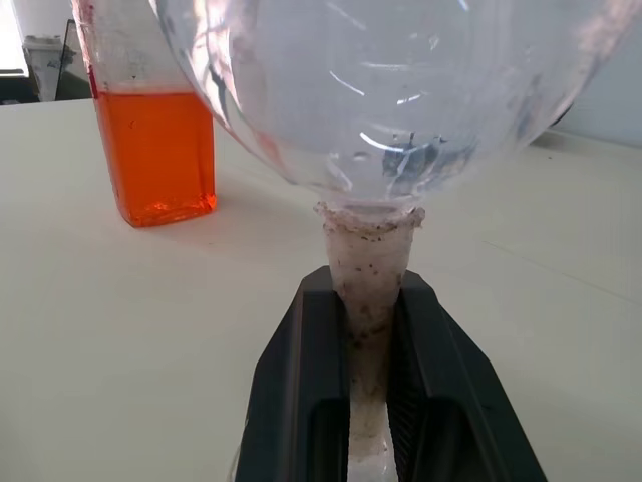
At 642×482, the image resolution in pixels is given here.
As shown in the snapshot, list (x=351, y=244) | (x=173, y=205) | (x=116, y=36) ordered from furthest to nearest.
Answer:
(x=173, y=205) → (x=116, y=36) → (x=351, y=244)

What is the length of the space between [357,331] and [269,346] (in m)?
0.017

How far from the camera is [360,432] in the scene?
3.33 inches

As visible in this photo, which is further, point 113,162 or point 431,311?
point 113,162

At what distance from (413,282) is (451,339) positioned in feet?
0.050

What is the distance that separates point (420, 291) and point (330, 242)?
2.1 cm

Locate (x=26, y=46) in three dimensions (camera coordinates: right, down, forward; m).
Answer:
(-0.663, -0.445, 0.894)

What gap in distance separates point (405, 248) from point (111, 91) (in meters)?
0.195

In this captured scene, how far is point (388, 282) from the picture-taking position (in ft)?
0.230

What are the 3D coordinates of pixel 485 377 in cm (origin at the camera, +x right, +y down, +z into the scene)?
(2.7, 2.1, 6.2)

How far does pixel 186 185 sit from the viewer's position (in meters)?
0.239

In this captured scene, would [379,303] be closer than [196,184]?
Yes

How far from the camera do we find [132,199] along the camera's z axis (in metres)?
0.227

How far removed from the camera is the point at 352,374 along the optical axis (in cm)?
7.7

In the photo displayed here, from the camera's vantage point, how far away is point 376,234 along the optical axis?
0.215ft

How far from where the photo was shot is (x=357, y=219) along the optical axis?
6.5 centimetres

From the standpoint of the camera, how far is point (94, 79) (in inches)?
7.87

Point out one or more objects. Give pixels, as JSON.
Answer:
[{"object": "orange-red drink", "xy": [156, 150]}]
